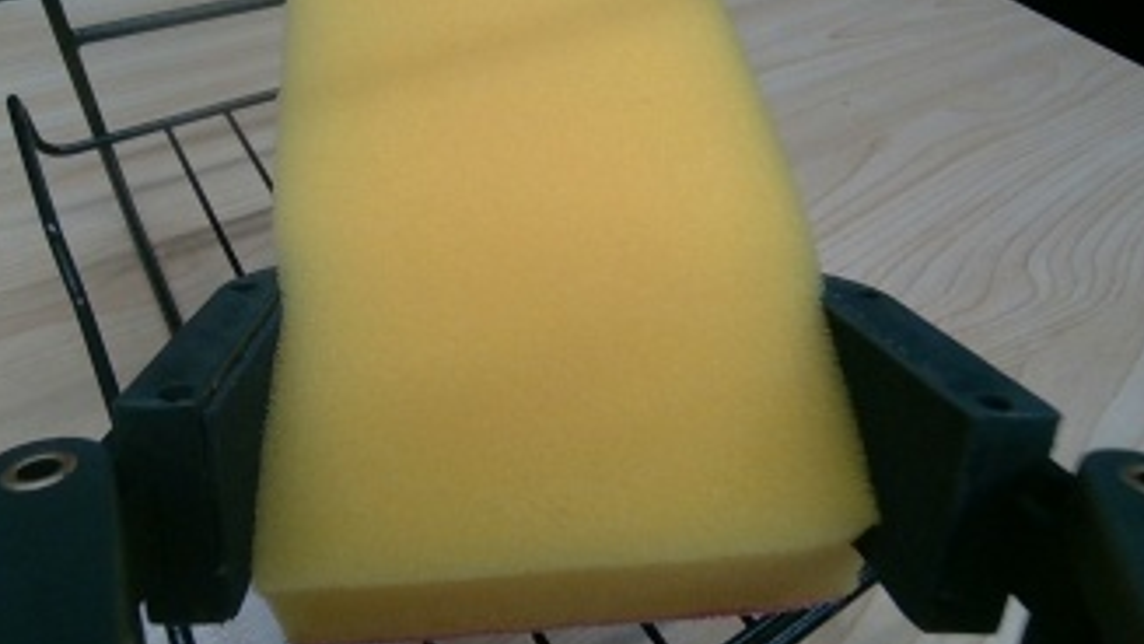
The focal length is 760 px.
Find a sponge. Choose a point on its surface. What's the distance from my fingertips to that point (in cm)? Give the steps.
Where the fingertips would meet: pixel (533, 327), depth ≈ 11.4 cm
Sponge: pixel (565, 442), depth ≈ 8.1 cm
Ahead = object depth - fingertip depth = 8.1 - 11.4 = -3.3 cm
Right of the fingertips ≈ 0.1 cm
Down from the fingertips ≈ 1.0 cm
Straight-line distance = sqrt(ahead^2 + right^2 + down^2) = sqrt((-3.3)^2 + 0.1^2 + 1.0^2) = 3.4 cm
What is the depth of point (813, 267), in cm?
9.2
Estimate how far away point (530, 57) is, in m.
0.115
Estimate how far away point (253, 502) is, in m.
0.078
